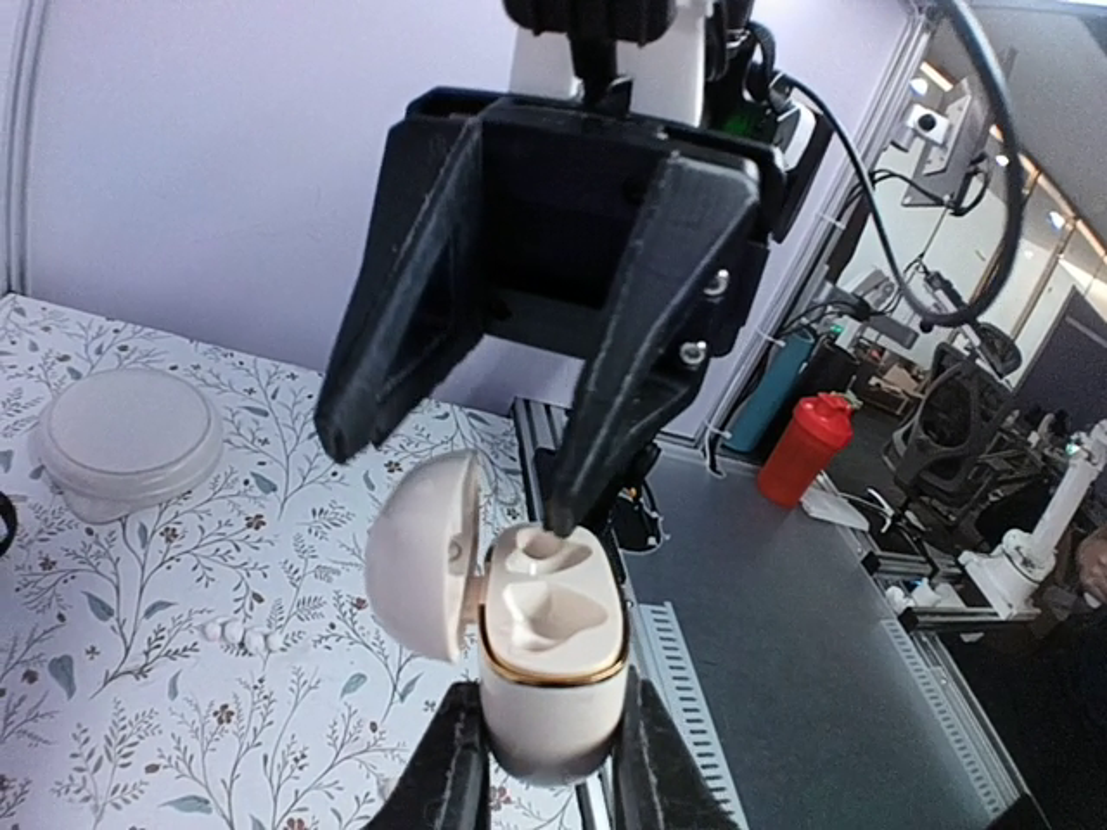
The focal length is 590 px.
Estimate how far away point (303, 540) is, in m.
0.45
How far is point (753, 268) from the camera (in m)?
0.15
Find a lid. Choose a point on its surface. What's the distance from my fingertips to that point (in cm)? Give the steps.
Where the fingertips would meet: pixel (550, 705), depth: about 9.4 cm
Lid: pixel (421, 549), depth: about 7.7 cm
Forward = object depth - fingertip depth = 7.7 - 9.4 = -1.7 cm
Right of the fingertips: about -1.8 cm
Down from the fingertips: about -3.3 cm
Straight-line distance = sqrt(forward^2 + right^2 + down^2) = sqrt((-1.7)^2 + (-1.8)^2 + (-3.3)^2) = 4.1 cm
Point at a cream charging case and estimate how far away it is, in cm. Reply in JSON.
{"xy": [543, 606], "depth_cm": 8.3}
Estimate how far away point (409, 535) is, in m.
0.08
